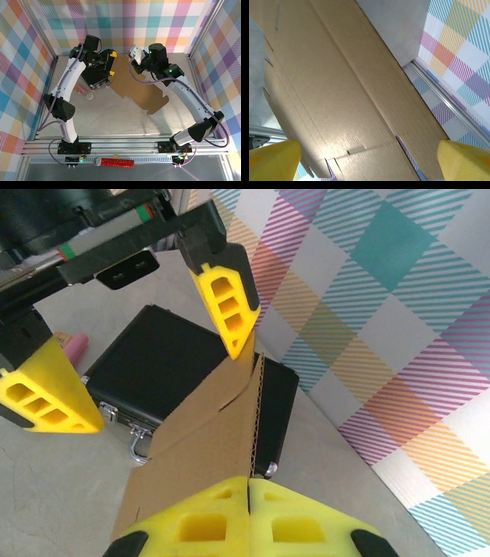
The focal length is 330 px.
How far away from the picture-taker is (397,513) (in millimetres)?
548

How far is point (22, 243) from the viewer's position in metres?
0.131

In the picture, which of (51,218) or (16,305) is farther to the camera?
(16,305)

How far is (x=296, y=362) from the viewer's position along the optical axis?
653 mm

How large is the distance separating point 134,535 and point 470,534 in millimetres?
598

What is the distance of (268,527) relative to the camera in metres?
0.066

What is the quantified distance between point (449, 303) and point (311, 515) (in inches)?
17.43

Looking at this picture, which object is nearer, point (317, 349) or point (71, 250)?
point (71, 250)

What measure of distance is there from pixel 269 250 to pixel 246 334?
0.483 metres

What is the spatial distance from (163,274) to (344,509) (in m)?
0.591

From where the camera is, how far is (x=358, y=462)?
1.928 ft

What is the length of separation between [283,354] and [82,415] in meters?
0.524

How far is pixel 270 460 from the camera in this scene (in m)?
0.458

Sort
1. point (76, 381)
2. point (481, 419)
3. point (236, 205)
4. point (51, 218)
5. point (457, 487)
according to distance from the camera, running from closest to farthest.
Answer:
point (51, 218) → point (76, 381) → point (481, 419) → point (457, 487) → point (236, 205)

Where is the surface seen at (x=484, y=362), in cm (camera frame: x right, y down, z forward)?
(30.0, -1.4, 40.9)

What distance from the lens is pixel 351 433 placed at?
60.3cm

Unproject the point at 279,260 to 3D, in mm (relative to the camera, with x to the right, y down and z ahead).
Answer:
(63, -209, 608)

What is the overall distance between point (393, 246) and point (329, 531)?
1.550 feet

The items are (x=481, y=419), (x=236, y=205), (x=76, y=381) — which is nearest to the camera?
(x=76, y=381)

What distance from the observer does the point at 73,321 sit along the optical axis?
57.3 cm

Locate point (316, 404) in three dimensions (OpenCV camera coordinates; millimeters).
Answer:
(140, 61, 646)

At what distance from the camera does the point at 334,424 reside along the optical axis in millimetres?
628

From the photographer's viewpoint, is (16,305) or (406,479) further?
(406,479)
